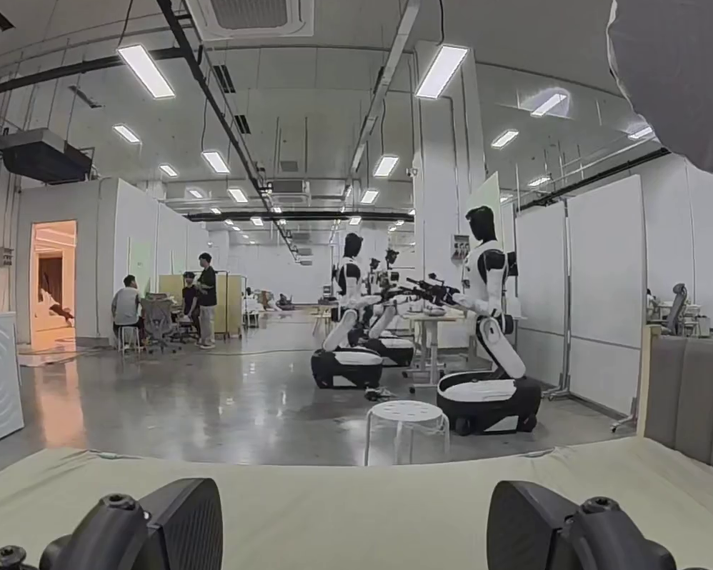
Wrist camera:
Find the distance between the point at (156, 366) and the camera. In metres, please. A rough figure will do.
5.1 meters.
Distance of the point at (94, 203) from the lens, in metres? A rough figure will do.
6.4 meters.
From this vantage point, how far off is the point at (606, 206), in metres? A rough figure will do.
2.8 meters.
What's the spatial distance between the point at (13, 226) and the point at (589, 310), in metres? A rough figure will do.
9.1 meters.
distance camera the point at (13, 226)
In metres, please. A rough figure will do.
5.9 meters.
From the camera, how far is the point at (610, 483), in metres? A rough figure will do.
0.8 meters.
